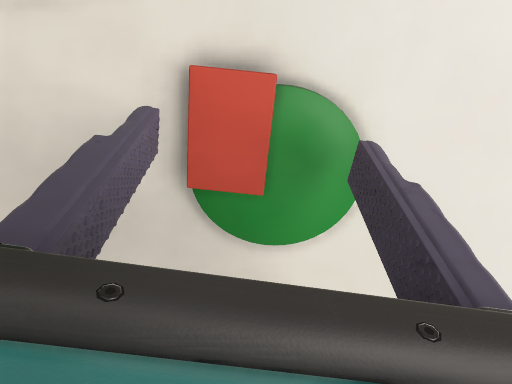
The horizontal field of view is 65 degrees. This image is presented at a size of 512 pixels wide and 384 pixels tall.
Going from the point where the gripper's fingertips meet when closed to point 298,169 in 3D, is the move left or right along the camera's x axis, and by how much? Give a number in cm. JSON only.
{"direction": "right", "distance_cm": 2.5}

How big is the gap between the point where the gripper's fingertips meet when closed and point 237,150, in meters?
0.033

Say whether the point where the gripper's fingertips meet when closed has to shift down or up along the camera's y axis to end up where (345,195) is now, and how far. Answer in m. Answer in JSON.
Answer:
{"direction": "down", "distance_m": 0.026}

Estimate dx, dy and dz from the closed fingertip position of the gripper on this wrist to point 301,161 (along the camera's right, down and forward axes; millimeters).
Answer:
(27, 5, 36)

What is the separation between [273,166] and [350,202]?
0.058m

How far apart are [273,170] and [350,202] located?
0.185 feet

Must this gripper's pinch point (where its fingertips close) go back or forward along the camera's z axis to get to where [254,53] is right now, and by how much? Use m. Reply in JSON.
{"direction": "forward", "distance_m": 0.020}

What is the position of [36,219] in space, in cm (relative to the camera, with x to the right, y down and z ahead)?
(-5.6, 0.7, 10.3)

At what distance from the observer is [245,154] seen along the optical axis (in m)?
0.238

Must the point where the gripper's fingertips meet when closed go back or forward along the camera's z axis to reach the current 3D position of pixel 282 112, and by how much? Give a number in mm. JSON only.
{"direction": "forward", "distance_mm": 23}

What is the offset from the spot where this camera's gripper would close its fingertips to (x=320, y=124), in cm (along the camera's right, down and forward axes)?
(3.7, -1.5, 2.6)

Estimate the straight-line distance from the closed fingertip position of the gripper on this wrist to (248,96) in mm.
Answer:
34

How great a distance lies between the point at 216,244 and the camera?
0.950 feet

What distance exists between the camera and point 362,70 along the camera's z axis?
0.758ft

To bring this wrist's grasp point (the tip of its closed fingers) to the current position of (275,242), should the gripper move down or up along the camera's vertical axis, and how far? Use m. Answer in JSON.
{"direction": "down", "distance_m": 0.058}

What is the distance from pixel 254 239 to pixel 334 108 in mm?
102

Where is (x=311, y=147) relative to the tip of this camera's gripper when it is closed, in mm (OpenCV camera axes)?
(32, -3, 32)

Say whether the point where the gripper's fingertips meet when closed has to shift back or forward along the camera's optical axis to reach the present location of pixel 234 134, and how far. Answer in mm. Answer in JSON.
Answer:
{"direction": "forward", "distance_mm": 26}

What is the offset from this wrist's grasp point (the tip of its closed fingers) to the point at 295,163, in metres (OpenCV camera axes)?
(0.023, 0.006, 0.037)

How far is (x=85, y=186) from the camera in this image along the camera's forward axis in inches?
4.76
